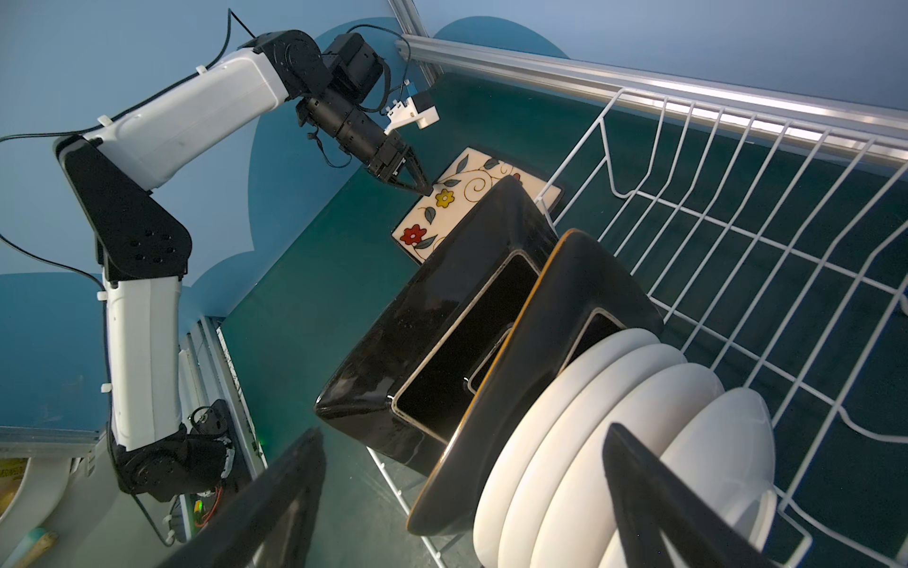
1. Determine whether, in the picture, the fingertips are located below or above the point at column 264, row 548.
above
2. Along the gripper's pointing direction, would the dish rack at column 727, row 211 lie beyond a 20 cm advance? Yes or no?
yes
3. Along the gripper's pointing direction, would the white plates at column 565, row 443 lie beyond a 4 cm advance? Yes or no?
yes
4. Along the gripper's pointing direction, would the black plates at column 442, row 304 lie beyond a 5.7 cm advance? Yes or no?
yes
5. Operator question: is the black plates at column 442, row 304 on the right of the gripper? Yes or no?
no
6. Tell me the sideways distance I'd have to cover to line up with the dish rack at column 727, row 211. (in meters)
0.304 right
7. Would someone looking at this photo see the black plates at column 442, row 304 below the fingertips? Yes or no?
no
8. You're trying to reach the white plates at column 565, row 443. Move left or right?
right
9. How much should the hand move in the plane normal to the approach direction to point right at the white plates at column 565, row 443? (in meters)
0.060 right, 0.071 down
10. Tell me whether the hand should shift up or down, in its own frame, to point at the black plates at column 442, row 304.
down
